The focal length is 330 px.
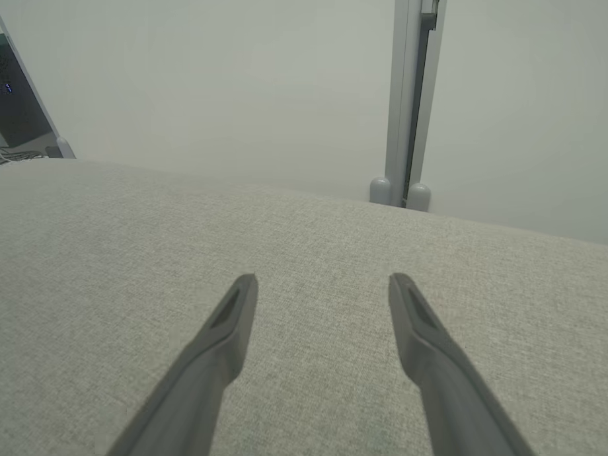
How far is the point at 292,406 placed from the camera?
0.13 metres

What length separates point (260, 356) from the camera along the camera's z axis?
15.5 centimetres

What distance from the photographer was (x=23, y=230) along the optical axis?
0.932ft

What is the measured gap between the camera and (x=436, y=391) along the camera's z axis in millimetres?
67

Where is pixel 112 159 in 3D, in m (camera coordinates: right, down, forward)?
(-0.533, -0.189, 0.940)

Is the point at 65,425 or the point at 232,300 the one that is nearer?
the point at 232,300

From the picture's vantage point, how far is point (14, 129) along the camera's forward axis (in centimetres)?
178.9

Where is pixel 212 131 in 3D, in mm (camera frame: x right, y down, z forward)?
(-197, -205, 727)

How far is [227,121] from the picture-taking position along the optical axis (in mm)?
692

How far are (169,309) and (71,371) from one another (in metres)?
0.05

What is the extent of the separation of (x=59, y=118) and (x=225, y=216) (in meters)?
0.96

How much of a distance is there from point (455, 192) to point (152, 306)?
508 mm

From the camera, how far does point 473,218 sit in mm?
555

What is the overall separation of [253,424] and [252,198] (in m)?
0.23

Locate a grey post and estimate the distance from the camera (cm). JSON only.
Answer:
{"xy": [412, 88], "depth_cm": 51.0}

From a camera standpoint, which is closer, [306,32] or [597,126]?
[597,126]

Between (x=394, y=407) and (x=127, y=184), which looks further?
(x=127, y=184)

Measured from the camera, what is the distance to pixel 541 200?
1.607 feet
